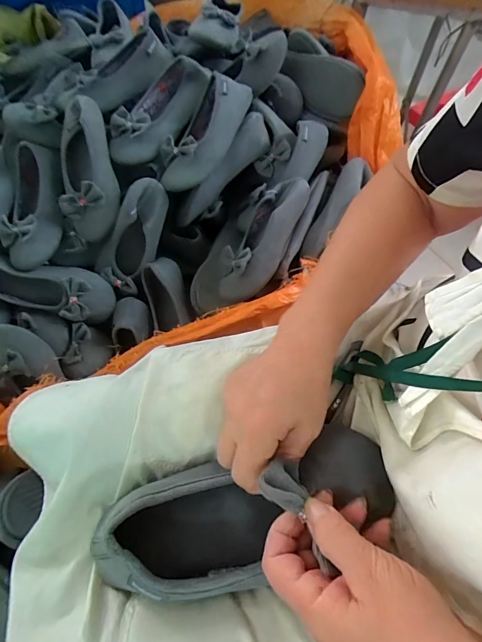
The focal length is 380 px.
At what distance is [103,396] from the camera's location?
1.135 feet

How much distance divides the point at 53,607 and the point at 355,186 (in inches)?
27.59

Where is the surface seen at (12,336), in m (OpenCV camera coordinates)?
(-0.363, 0.024, 0.600)

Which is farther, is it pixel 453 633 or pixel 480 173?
pixel 480 173

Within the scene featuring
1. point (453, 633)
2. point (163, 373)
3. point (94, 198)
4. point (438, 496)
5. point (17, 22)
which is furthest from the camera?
point (17, 22)

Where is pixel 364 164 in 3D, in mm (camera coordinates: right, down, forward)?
(228, -288, 694)

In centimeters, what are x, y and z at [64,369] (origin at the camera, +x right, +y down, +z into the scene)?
(-31.0, 8.4, 66.1)

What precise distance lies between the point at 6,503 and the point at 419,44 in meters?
1.740

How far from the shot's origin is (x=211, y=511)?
31.4cm

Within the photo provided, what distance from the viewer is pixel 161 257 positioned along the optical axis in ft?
2.405

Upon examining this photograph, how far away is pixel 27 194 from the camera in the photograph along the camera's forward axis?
29.10 inches

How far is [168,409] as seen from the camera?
33.1 centimetres

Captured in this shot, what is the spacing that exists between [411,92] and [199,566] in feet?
4.391

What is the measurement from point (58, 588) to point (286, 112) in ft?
2.723

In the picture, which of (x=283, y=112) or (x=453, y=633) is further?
(x=283, y=112)

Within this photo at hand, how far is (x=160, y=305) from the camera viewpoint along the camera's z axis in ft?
2.301

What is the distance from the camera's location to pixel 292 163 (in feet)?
2.280

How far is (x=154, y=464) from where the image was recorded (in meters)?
0.325

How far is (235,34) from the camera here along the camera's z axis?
29.87 inches

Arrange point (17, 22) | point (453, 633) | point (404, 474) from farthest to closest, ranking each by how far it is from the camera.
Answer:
point (17, 22) → point (404, 474) → point (453, 633)

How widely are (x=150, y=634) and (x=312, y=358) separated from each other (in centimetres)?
22.4

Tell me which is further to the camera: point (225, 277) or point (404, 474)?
point (225, 277)

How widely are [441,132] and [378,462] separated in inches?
10.19
